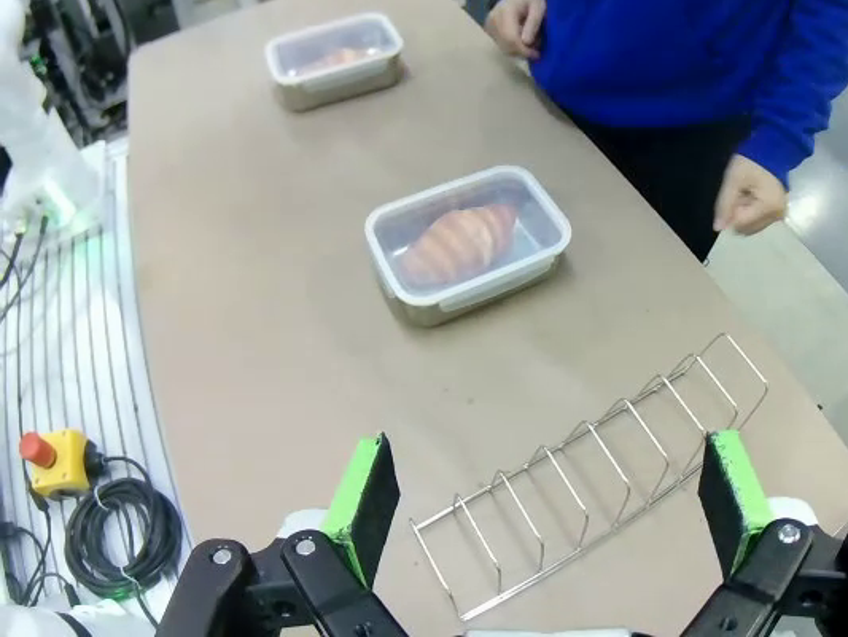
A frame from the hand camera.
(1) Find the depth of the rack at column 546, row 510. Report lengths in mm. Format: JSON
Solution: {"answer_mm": 466}
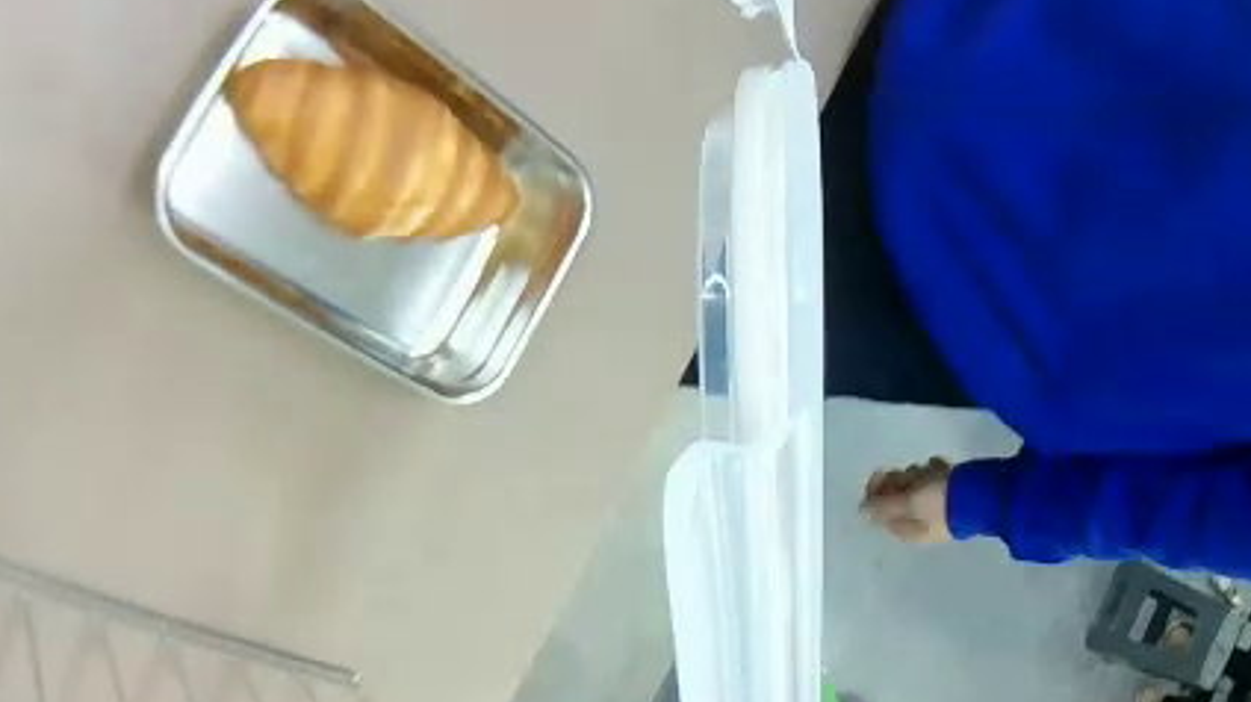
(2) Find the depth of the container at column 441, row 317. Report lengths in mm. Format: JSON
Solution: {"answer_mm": 515}
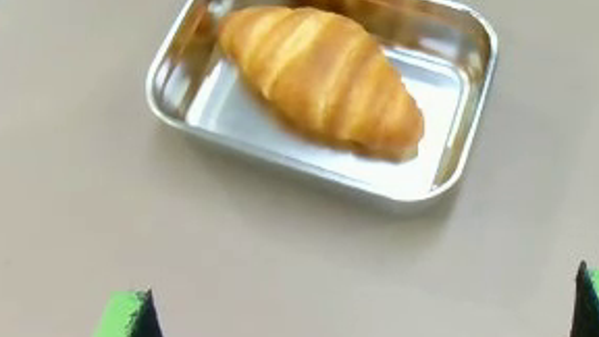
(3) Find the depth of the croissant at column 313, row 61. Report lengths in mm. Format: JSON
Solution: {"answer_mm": 435}
